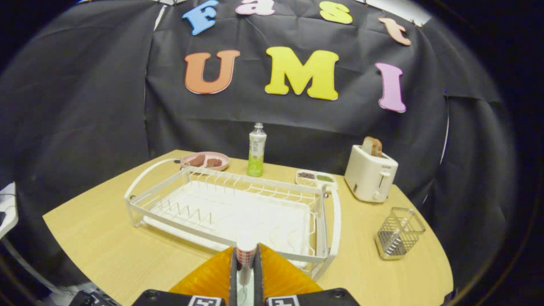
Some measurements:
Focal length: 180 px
Is the distance from the camera to point [350, 89] smaller than the distance from the camera to the wooden table seen at [117, 244]? (yes/no)
no
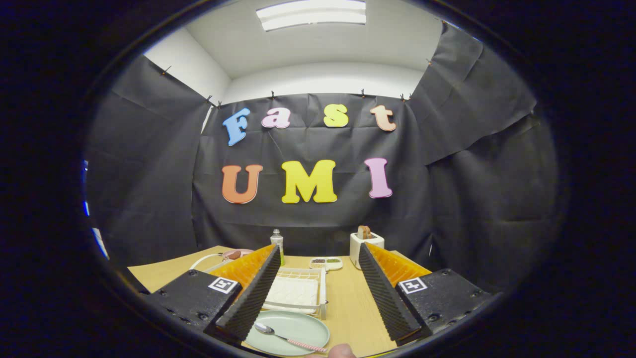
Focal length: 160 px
Is the distance from the camera to point [315, 223] smaller than the distance from the camera to the white dish rack seen at [298, 293]? (yes/no)
no
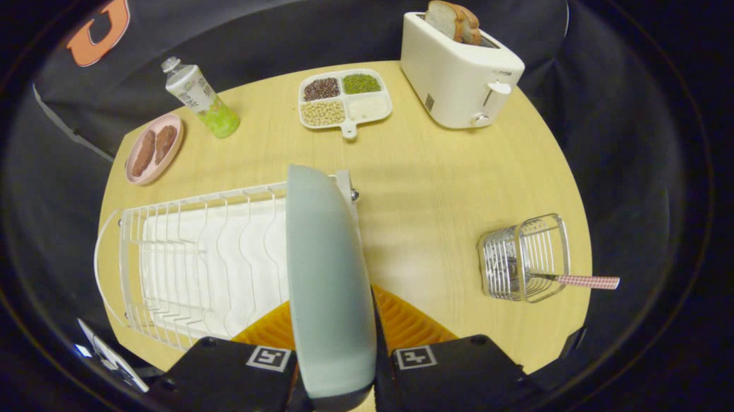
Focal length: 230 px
Is the distance from the camera to point [396, 79] smaller than the distance from the camera to the wooden table seen at [438, 187]? (yes/no)
no
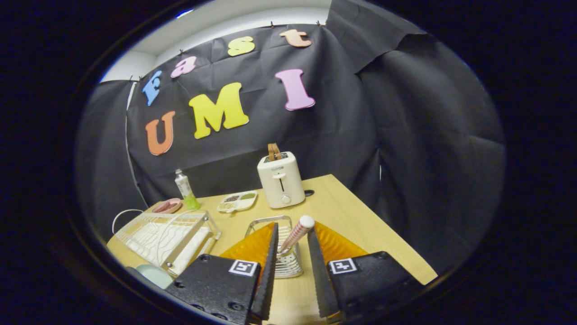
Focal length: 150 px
Is the distance from the camera to the white toaster seen at [280, 180] smaller than the distance from the camera to the small bottle seen at [185, 189]? (yes/no)
yes
